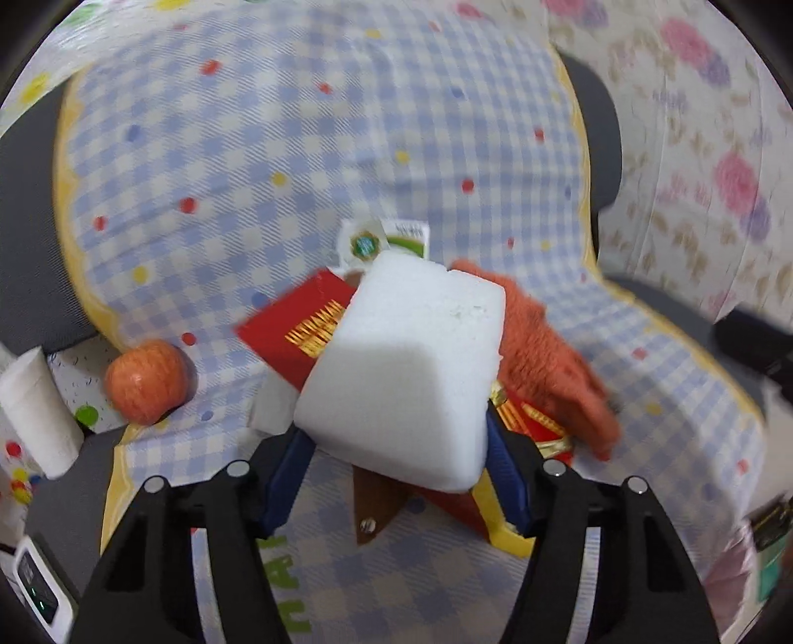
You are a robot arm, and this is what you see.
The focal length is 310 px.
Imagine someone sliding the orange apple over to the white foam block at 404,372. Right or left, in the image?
right
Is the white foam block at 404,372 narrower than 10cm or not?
yes
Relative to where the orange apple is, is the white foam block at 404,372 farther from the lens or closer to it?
closer
